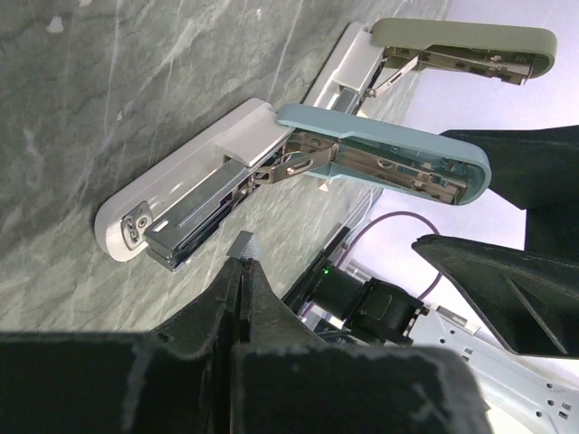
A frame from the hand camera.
<question>Give me the direct distance from the magazine located at <195, 212> to the surface at <315, 156>. In cm, please.</question>
<answer>6.4 centimeters</answer>
<question>Say whether the magazine located at <195, 212> sits closer to the lens than the surface at <147, 315> does.</question>
<answer>yes</answer>
<question>Camera distance of the surface at <228, 295> in cm?</question>
<answer>10.2 centimeters</answer>
<question>How much distance separates the camera from the surface at <48, 34> in cm?</question>
<answer>9.4 centimeters</answer>
<question>Would you say the surface at <236, 299> or the surface at <315, 156> is farther from the camera?</question>
<answer>the surface at <315, 156></answer>
<question>What's the depth of the surface at <91, 116> in this frame in cm?</question>
<answer>11.7 centimeters</answer>
<question>Quick one: depth of the surface at <236, 69> in cm?</question>
<answer>17.2 centimeters</answer>
<question>how far is the surface at <228, 295> from the surface at <236, 69> in real life
In cm, please.</question>
<answer>11.1 centimeters</answer>
